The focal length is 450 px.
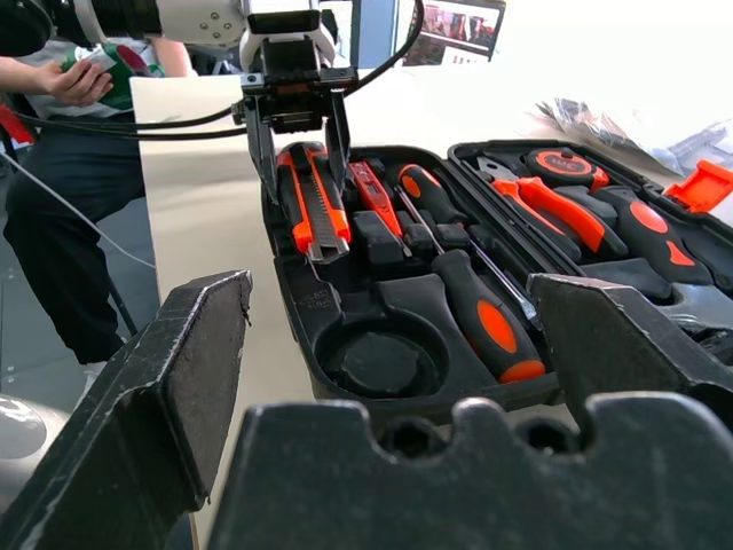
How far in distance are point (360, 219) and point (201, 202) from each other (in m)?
0.112

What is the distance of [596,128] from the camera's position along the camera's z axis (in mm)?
475

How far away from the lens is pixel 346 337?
0.212m

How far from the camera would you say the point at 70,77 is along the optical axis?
31.19 inches

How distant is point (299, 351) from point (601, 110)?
42.8 centimetres

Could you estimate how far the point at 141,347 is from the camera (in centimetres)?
6.3

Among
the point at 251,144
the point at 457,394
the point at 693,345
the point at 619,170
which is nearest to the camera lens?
the point at 693,345

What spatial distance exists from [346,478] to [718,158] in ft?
1.631

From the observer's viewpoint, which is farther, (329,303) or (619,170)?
(619,170)

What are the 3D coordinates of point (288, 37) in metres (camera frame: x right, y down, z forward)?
(-0.043, -0.141, 0.270)

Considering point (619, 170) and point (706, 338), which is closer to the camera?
point (706, 338)

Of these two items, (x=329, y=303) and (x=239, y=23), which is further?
(x=239, y=23)

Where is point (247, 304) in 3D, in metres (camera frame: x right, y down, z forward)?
(-0.025, 0.007, 0.102)

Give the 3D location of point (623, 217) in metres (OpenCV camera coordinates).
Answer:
(0.179, -0.037, 0.303)

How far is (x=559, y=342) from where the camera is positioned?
8.9 centimetres

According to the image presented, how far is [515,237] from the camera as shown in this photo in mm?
265

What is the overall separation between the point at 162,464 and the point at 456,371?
0.483 feet

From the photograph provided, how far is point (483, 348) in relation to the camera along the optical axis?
201mm

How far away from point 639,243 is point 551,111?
326 mm

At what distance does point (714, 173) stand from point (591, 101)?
0.227m

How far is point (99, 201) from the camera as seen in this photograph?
957mm

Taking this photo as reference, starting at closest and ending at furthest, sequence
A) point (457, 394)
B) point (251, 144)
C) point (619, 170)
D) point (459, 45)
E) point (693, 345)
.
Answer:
point (693, 345) < point (457, 394) < point (251, 144) < point (619, 170) < point (459, 45)

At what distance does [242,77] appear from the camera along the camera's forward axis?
0.865ft
